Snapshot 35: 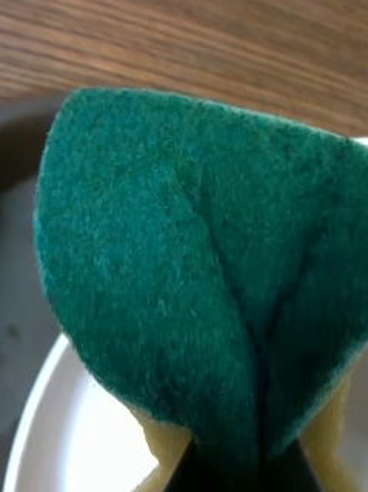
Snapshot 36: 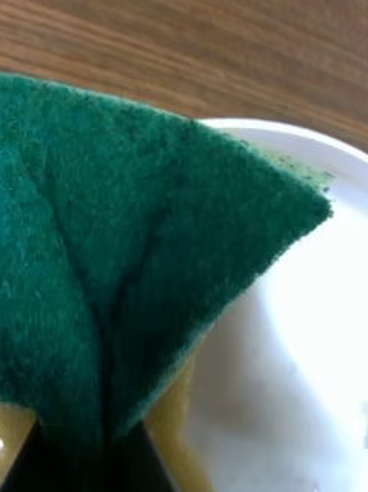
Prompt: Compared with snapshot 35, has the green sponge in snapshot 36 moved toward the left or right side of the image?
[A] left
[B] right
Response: [A]

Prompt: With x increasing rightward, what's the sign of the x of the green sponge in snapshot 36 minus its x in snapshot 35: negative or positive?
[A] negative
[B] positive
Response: [A]

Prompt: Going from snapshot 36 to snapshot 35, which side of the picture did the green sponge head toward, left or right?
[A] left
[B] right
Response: [B]

